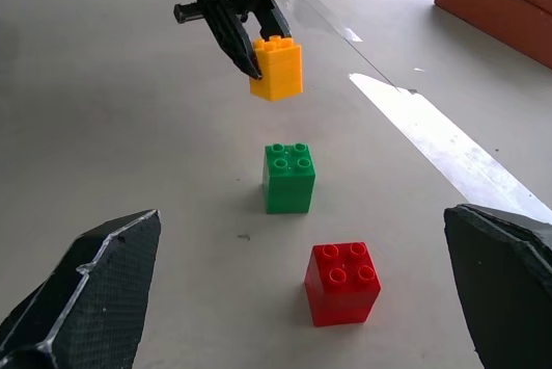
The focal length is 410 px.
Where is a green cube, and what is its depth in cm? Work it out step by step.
Position in the image: (290, 175)
Opposite edges: (288, 146), (288, 212)
Apparent size = 212 − 146 = 66 px
Real size ≈ 4.6 cm
Depth = focal length × real size ÷ apparent size = 410 × 4.6 ÷ 66 = 28.6 cm
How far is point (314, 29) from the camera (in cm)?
50.0
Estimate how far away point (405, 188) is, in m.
0.313
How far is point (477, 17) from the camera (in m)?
0.542
